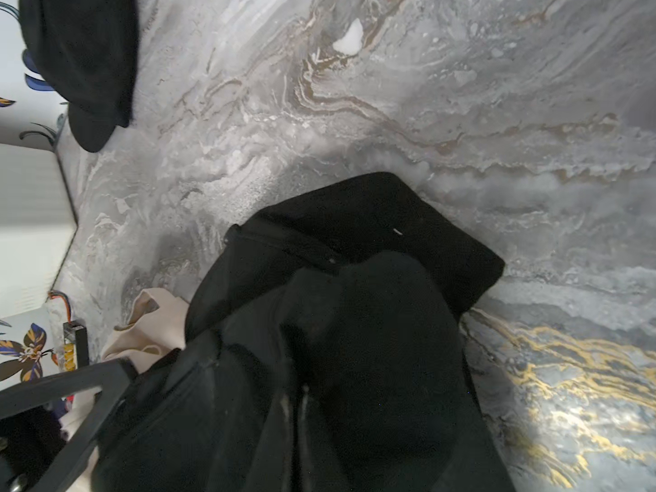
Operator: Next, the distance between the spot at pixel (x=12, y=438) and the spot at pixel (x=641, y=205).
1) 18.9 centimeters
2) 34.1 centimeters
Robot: 2)
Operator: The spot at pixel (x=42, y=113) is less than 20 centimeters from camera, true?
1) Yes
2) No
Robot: 2)
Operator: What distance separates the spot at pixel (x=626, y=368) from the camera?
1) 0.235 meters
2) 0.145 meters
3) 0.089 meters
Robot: 2)
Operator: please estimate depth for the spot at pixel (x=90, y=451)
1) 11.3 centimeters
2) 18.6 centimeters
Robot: 2)
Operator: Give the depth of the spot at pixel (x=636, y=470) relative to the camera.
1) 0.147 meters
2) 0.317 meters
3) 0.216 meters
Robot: 1)
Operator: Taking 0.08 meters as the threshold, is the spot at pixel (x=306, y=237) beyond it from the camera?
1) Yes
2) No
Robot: 1)
